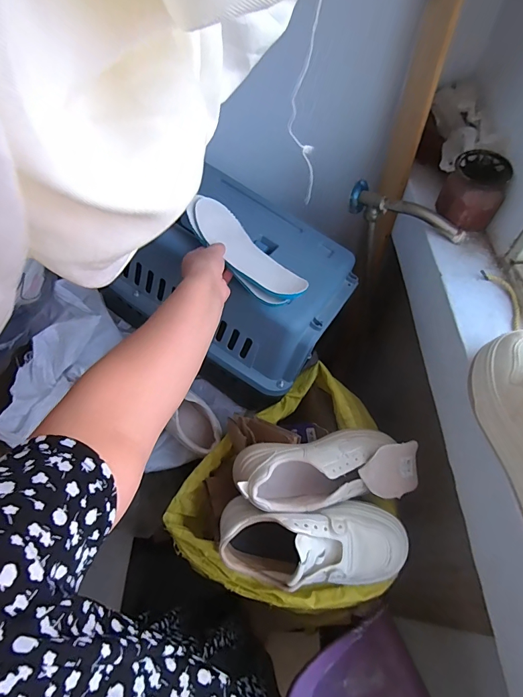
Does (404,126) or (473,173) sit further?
(404,126)

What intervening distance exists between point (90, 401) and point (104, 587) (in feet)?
3.703

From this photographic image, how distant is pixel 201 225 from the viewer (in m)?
0.550

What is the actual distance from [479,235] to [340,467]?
1.432 feet

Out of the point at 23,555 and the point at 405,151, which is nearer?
the point at 23,555

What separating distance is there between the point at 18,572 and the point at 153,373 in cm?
19.0

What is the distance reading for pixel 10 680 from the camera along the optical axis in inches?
6.51

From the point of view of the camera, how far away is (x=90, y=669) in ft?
0.667

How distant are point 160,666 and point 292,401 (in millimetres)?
503

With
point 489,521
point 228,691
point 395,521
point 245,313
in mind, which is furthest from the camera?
point 245,313

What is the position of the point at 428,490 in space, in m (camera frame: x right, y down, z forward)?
(0.337, 0.287, 0.758)

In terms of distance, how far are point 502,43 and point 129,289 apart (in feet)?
2.397

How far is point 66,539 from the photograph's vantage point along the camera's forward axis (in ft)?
0.767

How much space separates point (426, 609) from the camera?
2.510 feet

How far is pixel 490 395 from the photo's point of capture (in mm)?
418

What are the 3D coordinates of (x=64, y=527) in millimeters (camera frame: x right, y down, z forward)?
(-122, 111, 233)

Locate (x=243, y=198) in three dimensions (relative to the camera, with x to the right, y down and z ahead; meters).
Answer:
(-0.034, -0.281, 0.701)

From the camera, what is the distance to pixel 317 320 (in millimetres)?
590

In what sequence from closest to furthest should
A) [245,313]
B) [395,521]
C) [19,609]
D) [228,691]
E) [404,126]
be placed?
[19,609], [228,691], [395,521], [245,313], [404,126]

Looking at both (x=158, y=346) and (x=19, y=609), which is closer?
(x=19, y=609)

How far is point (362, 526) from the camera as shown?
1.559 ft

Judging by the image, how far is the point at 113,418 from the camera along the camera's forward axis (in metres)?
0.317

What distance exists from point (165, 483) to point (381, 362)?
62.4 cm
